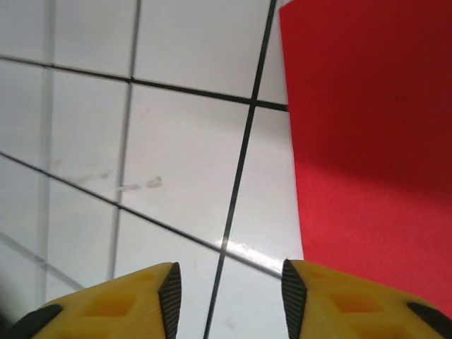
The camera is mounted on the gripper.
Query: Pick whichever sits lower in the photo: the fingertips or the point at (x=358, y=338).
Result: the point at (x=358, y=338)
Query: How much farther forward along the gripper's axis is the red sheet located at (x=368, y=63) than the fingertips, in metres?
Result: 0.079
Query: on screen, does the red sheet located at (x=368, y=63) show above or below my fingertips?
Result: above
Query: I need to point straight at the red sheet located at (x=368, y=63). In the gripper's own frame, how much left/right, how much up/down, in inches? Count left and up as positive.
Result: [-2.7, 2.4]
